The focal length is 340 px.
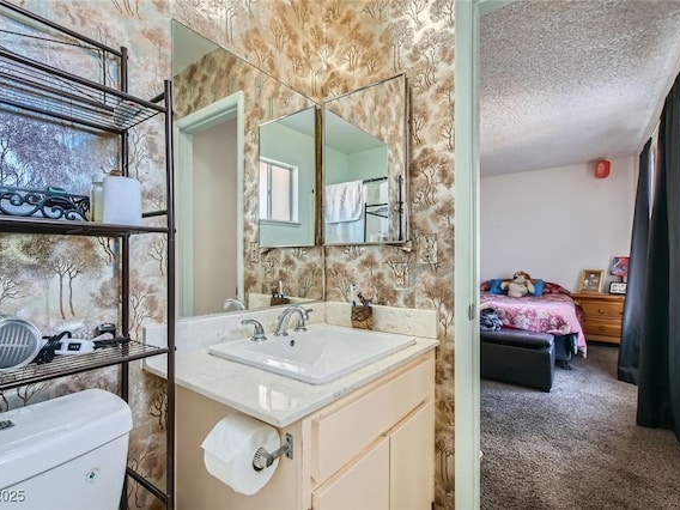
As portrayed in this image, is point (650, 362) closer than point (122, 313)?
No

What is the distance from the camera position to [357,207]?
1.73 meters

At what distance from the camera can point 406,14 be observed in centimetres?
155

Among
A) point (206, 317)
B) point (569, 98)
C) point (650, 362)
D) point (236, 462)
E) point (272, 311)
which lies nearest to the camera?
point (236, 462)

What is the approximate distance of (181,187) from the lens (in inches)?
49.3

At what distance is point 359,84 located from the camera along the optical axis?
1705 millimetres

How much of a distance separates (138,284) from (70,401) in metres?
0.36

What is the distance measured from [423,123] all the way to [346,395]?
1160mm

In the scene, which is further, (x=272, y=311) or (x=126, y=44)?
(x=272, y=311)

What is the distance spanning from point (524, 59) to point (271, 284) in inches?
92.8

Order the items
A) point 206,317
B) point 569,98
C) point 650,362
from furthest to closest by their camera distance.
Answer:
point 569,98
point 650,362
point 206,317

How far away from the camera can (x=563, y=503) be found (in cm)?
161

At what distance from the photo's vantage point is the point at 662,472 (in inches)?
73.0

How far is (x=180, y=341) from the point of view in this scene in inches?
47.1

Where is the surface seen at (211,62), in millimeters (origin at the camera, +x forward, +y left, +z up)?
(1320, 495, 739)

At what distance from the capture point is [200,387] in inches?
36.7

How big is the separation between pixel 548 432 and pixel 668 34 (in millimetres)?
2599

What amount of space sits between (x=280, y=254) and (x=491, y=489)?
1557 mm

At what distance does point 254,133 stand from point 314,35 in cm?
67

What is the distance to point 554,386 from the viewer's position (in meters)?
3.04

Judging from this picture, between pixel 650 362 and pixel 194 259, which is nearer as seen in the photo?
pixel 194 259

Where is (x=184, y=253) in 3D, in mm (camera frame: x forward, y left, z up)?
(1264, 570, 7)

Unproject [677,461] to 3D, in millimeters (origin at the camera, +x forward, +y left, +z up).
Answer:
(1944, -1909, -1170)
